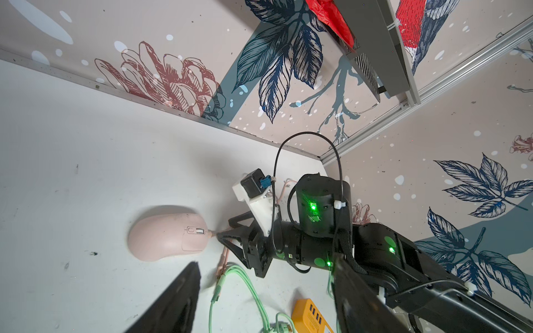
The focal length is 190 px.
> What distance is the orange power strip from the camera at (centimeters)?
Somewhere near 36.3 centimetres.
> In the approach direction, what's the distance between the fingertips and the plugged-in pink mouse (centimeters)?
14.8 centimetres forward.
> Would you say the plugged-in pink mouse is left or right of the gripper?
Looks like left.
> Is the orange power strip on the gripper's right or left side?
My answer: right.
